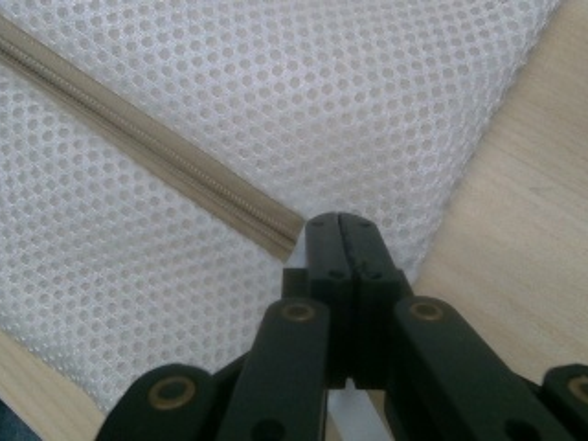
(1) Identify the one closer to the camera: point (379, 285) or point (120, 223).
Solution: Point (379, 285).
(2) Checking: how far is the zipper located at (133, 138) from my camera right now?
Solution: Approx. 12.0cm.
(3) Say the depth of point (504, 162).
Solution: Approx. 10.7cm.
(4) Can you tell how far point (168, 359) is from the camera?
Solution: Approx. 10.0cm.
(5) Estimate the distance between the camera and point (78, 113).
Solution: Approx. 12.2cm.
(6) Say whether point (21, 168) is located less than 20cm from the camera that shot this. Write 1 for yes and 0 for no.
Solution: 1
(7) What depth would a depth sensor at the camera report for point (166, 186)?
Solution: Approx. 11.6cm.
